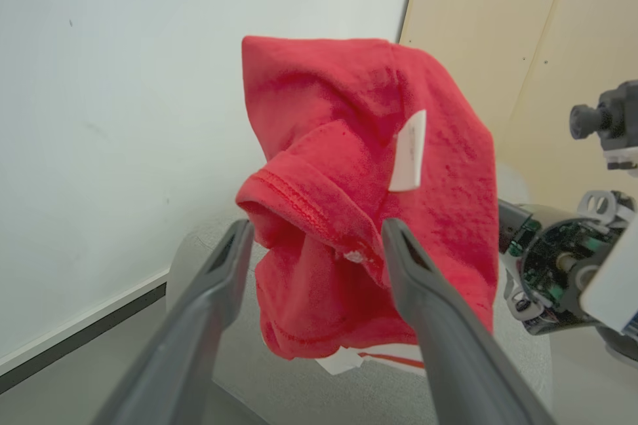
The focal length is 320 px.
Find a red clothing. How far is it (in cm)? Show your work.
Location: (336, 92)
Edges: (367, 39), (367, 346)
Apparent size = 346 - 39 = 307 px
Physical size ≈ 14.4 cm
Distance = focal length * physical size / apparent size = 320 * 14.4 / 307 = 15.0 cm
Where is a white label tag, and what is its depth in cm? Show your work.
Location: (406, 175)
Edges: (403, 191), (417, 112)
Apparent size = sqrt((417 - 403)^2 + (191 - 112)^2) = 80 px
Physical size ≈ 3.5 cm
Distance = focal length * physical size / apparent size = 320 * 3.5 / 80 = 14.0 cm
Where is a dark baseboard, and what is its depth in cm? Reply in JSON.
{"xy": [77, 340], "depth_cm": 62.5}
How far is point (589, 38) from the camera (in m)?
1.181
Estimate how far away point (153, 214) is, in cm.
69.9
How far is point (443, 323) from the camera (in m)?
0.070
